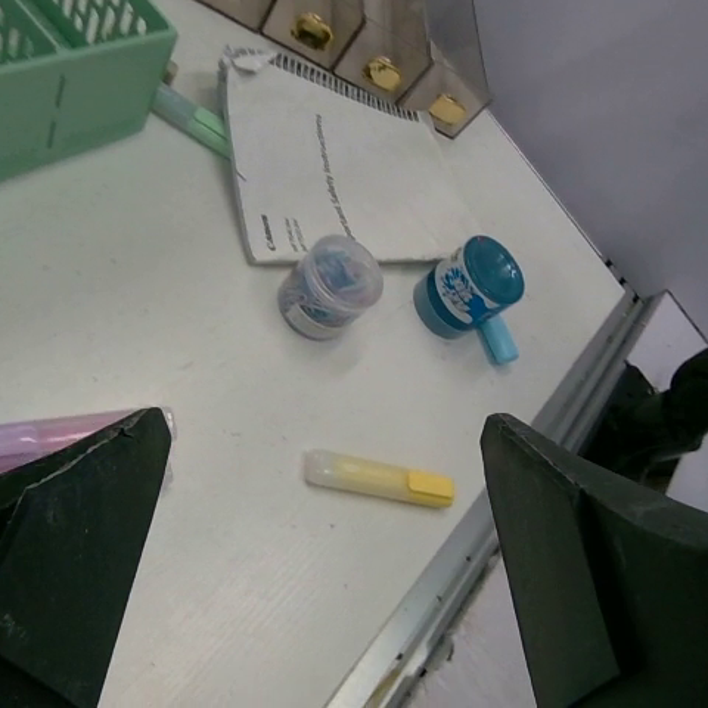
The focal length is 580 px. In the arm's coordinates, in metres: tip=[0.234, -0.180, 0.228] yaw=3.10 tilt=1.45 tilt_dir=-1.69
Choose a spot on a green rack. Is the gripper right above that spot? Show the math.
Green rack: pixel (2, 87)
Where the gripper would land: (130, 565)
Error right in the image: about -0.125 m
Error up in the image: about 0.202 m
Image right, in the arm's axes = (cos(yaw), sin(yaw)) = (cos(3.10), sin(3.10)) = (-0.999, 0.042)
Image up, in the arm's axes = (-sin(yaw), cos(yaw)) = (-0.042, -0.999)
Move = error right * image right + error up * image up = -0.125 * (-0.999, 0.042) + 0.202 * (-0.042, -0.999) = (0.116, -0.207) m
Goal = tip + move = (0.234, -0.180) + (0.116, -0.207) = (0.350, -0.387) m
Distance to move = sqrt(0.116^2 + (-0.207)^2) = 0.237 m
Lined up (within 0.02 m)? 0.237 >= 0.02, so no
